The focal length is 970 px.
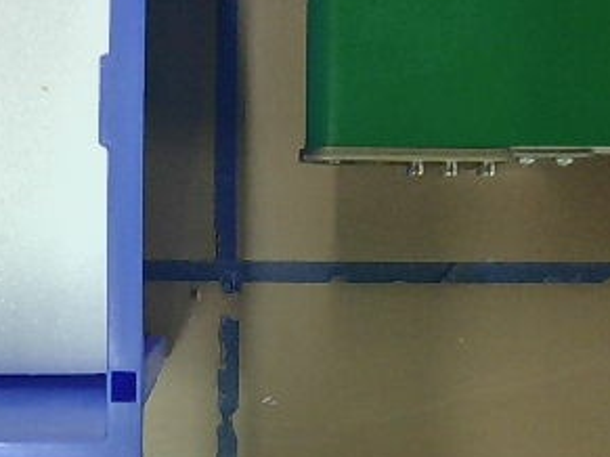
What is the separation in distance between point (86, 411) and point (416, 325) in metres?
0.17

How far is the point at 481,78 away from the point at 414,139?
35 mm

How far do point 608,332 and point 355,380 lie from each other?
0.12 m

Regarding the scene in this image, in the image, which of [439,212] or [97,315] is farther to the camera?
[439,212]

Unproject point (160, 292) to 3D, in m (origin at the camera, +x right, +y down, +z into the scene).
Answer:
(-0.068, 0.030, 0.449)

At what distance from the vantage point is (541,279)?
463 millimetres

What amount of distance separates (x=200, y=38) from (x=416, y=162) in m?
0.12

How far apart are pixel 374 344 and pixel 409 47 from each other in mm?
141

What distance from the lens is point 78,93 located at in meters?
0.42

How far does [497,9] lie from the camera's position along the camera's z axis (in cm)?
39.5

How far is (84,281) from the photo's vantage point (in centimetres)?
41.4

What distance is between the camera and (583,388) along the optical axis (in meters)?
0.46

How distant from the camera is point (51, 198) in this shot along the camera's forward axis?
0.41 m

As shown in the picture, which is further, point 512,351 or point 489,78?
point 512,351

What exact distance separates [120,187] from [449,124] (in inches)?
5.54

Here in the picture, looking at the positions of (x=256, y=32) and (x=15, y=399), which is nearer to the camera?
(x=15, y=399)

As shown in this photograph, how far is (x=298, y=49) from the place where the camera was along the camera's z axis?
45.7cm

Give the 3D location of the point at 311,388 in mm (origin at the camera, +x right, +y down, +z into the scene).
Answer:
(3, 75, 454)

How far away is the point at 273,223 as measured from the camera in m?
0.45

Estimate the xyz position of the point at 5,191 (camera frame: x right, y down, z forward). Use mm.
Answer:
(-130, -16, 413)

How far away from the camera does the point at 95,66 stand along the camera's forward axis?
419 mm
